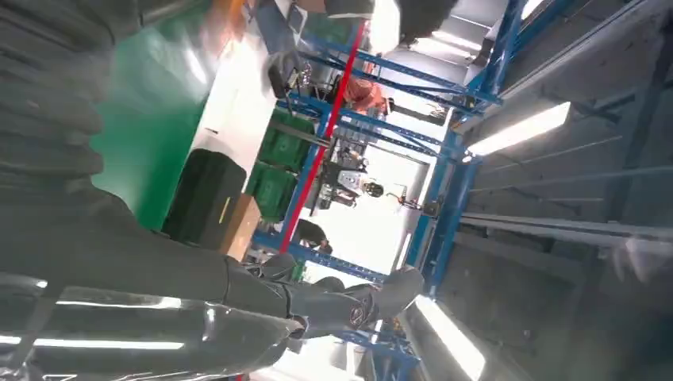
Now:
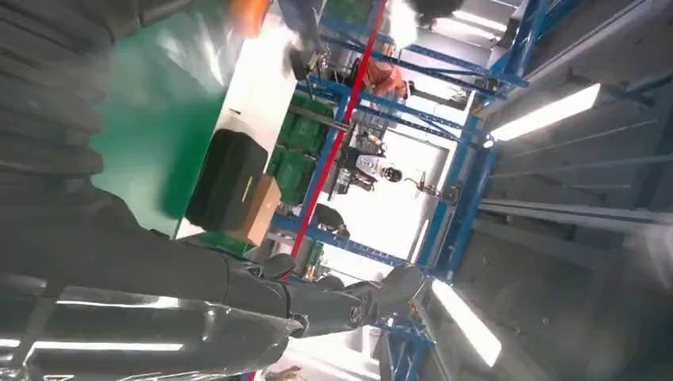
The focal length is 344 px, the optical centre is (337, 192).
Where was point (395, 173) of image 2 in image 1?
[377, 188]
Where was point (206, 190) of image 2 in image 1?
[181, 212]
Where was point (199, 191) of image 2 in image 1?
[174, 213]
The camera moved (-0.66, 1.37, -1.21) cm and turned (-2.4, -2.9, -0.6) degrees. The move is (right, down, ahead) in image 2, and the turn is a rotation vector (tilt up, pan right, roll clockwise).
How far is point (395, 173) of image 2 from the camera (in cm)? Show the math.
In image 1: (377, 188)
Lens distortion: small
With the camera's turn undone = (377, 188) rotated by (2.4, 2.9, 0.6) degrees = (395, 174)
Disparity in y = 174 - 173 = 1 px, too small to triangulate
Estimated depth ≈ 448.9 cm
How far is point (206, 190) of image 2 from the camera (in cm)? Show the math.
In image 1: (181, 212)
Lens distortion: small
With the camera's turn undone = (181, 212) rotated by (2.4, 2.9, 0.6) degrees = (202, 196)
Disparity in y = 196 - 190 = 6 px, too small to triangulate
Estimated depth ≈ 84.2 cm
